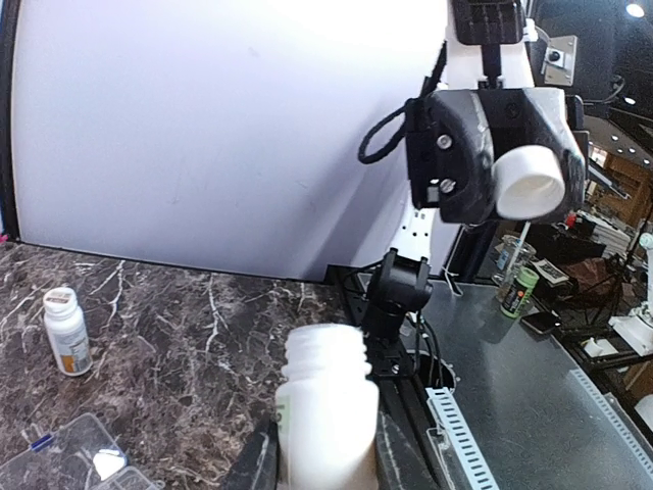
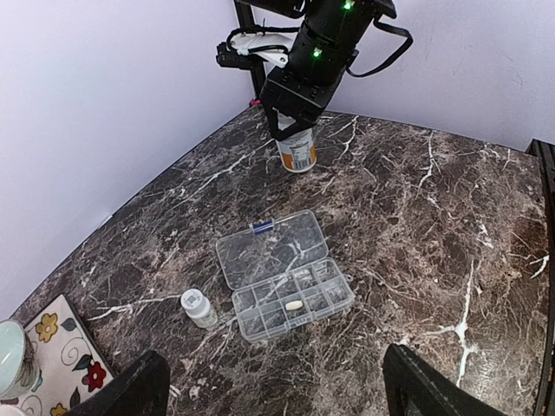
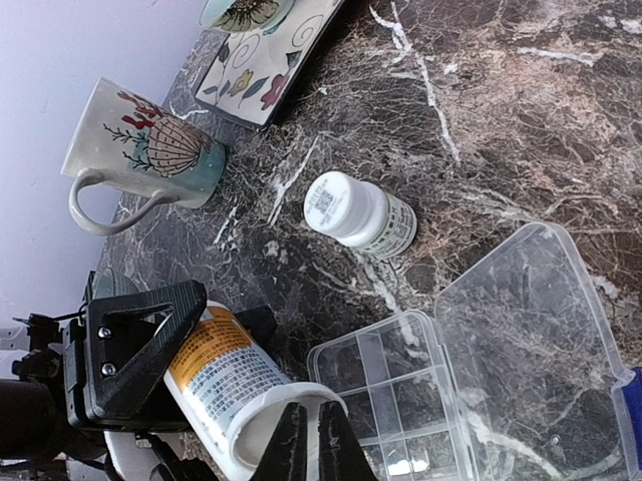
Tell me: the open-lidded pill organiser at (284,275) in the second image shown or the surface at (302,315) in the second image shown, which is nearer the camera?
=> The surface at (302,315) in the second image shown
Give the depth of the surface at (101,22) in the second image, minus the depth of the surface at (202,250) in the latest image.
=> 11.7 centimeters
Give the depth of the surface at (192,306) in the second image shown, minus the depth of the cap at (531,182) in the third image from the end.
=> 20.6 centimeters
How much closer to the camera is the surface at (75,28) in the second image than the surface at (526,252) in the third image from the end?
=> 39.5 centimeters
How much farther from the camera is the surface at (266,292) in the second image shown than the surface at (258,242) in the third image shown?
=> 10.1 centimeters
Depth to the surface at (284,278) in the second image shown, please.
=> About 35.5 centimeters
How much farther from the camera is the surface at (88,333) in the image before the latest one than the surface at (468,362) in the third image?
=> 18.9 centimeters
